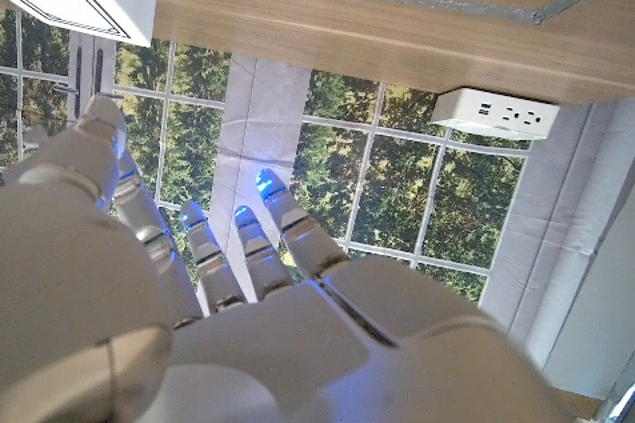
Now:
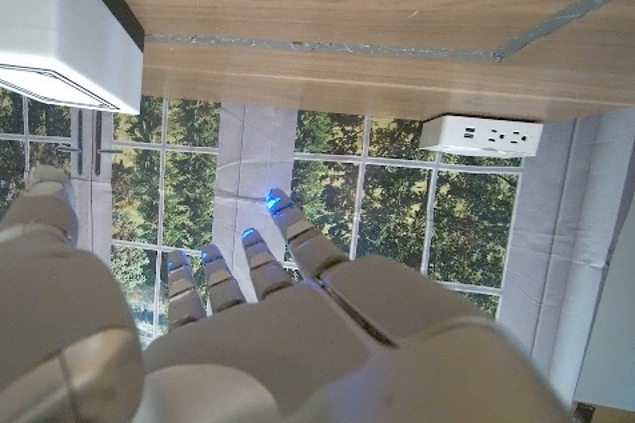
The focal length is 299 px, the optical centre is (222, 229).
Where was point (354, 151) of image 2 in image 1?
[364, 119]
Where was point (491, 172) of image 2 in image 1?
[498, 154]
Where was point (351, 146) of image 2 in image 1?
[362, 113]
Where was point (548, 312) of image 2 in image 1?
[531, 295]
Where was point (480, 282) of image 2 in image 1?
[471, 262]
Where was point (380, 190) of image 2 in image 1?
[386, 162]
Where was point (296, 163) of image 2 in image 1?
[304, 126]
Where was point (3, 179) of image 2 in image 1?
out of view
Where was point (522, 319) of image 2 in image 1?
[505, 300]
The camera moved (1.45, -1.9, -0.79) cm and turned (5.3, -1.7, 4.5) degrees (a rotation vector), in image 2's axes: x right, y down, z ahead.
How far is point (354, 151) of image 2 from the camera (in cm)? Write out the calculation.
In image 1: (364, 119)
Lens distortion: small, but non-square pixels can throw off triangulation
Depth by eye ≈ 55.0 cm
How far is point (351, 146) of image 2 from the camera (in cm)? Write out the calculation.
In image 1: (362, 113)
Lens distortion: small, but non-square pixels can throw off triangulation
Depth by eye ≈ 55.0 cm
